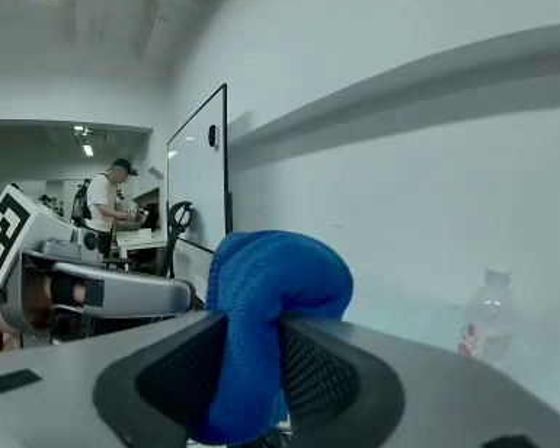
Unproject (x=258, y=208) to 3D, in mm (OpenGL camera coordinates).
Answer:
(-136, 94, -1356)

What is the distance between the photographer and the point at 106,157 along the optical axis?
375.0 centimetres

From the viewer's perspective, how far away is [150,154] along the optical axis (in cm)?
248.8

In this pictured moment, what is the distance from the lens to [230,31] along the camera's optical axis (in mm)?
1174

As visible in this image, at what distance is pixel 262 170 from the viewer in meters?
1.288

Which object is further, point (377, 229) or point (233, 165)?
point (233, 165)

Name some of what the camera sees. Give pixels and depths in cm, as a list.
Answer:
- blue cloth [262,293]: 10.6 cm

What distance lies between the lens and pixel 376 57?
1.828ft

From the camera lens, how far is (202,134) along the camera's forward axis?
119.0 cm

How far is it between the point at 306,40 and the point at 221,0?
1317mm

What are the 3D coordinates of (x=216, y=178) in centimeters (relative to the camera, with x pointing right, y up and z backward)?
(-32.8, 23.4, -107.3)

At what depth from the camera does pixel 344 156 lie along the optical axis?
87.8 cm

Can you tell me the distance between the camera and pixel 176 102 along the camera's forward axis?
2097mm

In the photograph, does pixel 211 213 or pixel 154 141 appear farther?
pixel 154 141

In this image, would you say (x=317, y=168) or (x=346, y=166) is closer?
(x=346, y=166)

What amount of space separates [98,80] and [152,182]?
1.655m

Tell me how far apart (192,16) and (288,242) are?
2782 mm
